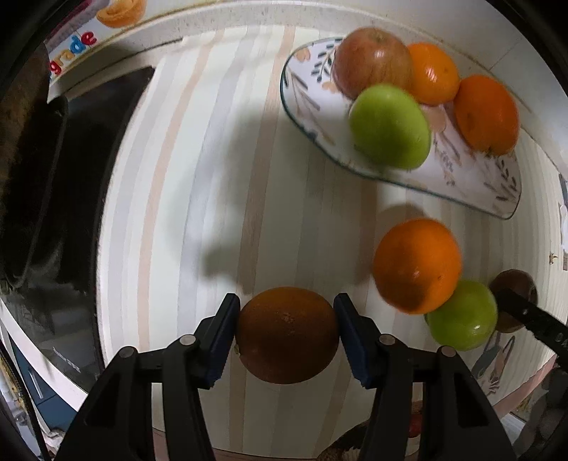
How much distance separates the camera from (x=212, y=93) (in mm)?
157

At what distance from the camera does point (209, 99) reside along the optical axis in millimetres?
156

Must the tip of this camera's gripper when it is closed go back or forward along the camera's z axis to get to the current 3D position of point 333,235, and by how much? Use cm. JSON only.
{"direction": "forward", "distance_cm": 1.9}

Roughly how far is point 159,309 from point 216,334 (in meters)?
0.10

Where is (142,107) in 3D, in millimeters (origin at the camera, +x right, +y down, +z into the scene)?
(-146, -136, 156)

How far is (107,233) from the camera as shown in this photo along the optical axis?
148 mm

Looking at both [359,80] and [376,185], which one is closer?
[359,80]

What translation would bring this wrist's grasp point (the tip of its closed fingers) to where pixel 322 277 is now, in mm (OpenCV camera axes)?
(26, -9, 17)

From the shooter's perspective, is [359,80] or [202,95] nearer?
[359,80]

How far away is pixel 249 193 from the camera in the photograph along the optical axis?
0.495 ft

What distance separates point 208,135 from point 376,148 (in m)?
0.13

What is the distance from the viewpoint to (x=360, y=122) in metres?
0.11

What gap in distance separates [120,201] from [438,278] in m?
0.24

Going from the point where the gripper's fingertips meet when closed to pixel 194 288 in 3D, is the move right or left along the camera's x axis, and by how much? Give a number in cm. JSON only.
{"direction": "left", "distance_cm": 6.6}

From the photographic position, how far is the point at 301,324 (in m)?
0.09

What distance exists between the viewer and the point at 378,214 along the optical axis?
0.15 m

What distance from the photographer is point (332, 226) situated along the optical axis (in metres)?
0.15

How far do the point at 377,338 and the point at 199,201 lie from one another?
14.2 centimetres

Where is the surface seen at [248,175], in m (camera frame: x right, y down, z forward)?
(-0.027, -0.047, 0.152)

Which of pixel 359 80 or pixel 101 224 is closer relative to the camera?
pixel 359 80

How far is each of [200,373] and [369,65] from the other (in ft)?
0.62

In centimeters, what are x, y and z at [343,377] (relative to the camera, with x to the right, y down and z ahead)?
(4.5, 10.8, 14.2)

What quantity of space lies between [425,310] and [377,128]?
0.11 meters

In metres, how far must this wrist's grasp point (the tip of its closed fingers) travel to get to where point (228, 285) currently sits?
0.04

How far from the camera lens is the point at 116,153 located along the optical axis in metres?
0.15
